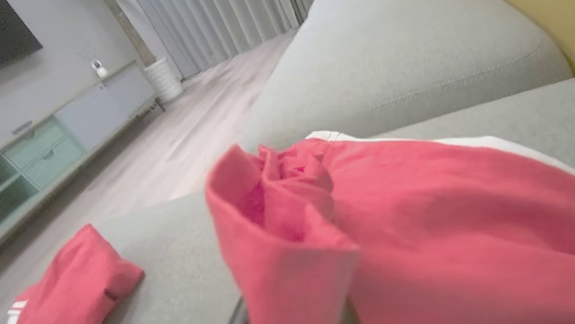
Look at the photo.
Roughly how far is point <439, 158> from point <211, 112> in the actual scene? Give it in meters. 2.312 meters
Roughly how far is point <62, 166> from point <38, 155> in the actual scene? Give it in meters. 0.145 meters
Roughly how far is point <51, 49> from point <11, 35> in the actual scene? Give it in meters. 0.360 meters
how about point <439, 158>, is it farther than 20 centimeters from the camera no
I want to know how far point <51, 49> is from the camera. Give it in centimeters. 276.7 centimeters
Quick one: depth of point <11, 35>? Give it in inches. 94.9 inches
